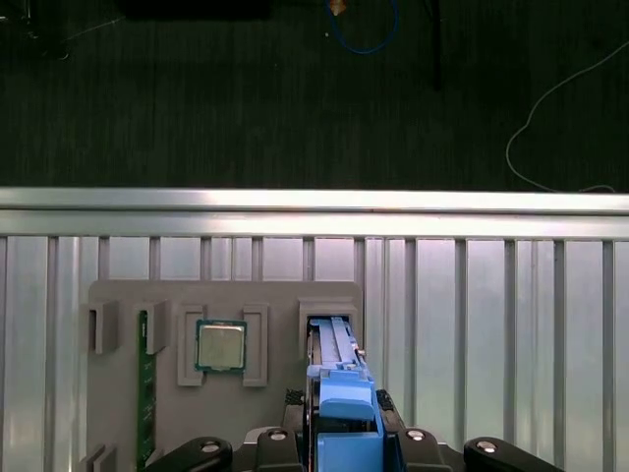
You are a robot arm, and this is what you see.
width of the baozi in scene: not in this picture
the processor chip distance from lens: 0.279 m
